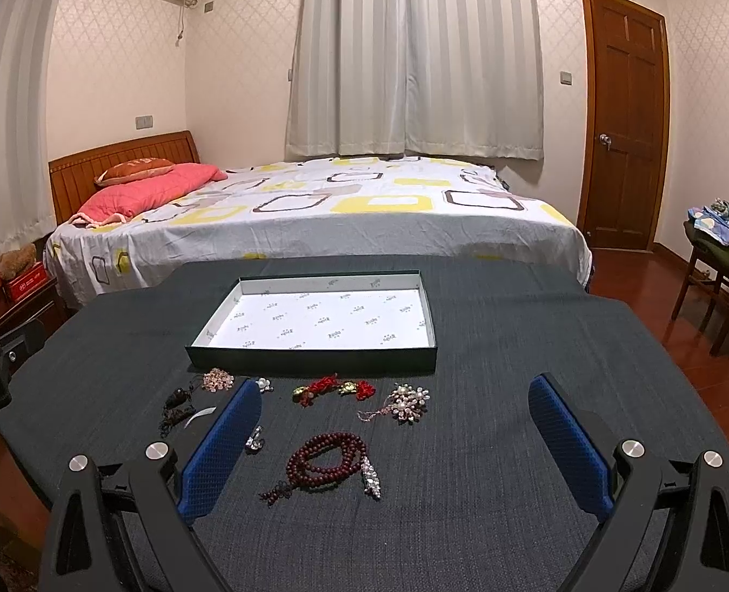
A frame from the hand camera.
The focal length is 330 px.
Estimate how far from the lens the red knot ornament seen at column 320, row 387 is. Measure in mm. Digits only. 360
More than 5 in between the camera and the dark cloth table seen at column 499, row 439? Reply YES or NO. YES
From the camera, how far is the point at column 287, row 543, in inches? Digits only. 8.2
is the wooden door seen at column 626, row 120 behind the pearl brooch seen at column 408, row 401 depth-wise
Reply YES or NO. YES
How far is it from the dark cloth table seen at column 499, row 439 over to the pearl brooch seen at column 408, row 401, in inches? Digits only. 4.0
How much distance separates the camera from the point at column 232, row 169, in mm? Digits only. 2171
